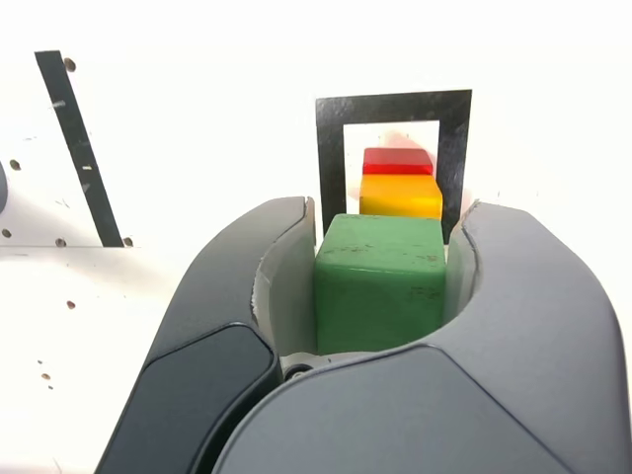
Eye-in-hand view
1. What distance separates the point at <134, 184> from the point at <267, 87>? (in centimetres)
12.9
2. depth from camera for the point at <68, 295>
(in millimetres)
357
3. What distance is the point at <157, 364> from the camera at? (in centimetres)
6.8
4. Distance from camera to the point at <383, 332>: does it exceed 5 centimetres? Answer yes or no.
Yes
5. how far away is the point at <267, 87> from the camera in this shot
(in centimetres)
25.0
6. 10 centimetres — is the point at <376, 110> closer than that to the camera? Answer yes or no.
No
